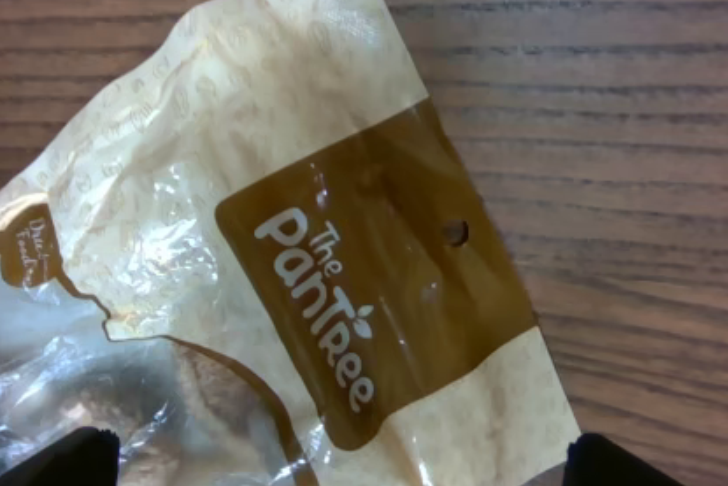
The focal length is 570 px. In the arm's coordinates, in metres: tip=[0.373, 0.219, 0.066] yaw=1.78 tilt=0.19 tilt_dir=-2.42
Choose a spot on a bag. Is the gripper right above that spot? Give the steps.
Bag: at (227, 290)
Spot straight below the gripper: (360, 353)
Error right in the image ≈ -0.030 m
Error up in the image ≈ 0.016 m
Image right, in the arm's axes = (cos(yaw), sin(yaw)) = (cos(1.78), sin(1.78)) = (-0.208, 0.978)
Image up, in the arm's axes = (-sin(yaw), cos(yaw)) = (-0.978, -0.208)
Move = error right × image right + error up × image up = -0.030 × (-0.208, 0.978) + 0.016 × (-0.978, -0.208) = (-0.009, -0.033) m
Target = tip + move = (0.373, 0.219) + (-0.009, -0.033) = (0.364, 0.186) m
Distance to move = √((-0.009)² + (-0.033)²) = 0.034 m
Lined up (within 0.02 m)? 0.034 ≥ 0.02, so no
